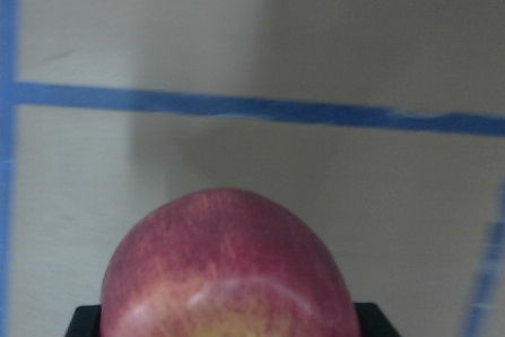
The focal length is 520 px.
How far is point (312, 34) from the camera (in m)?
0.26
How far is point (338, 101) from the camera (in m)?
0.27
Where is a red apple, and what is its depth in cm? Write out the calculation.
Location: (227, 304)
Endpoints: (102, 297), (349, 297)
Span in pixels = 349 - 102 = 247 px
True span ≈ 6.9 cm
Depth = focal length × true span / span in pixels = 520 × 6.9 / 247 = 14.5 cm
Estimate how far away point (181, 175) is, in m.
0.28
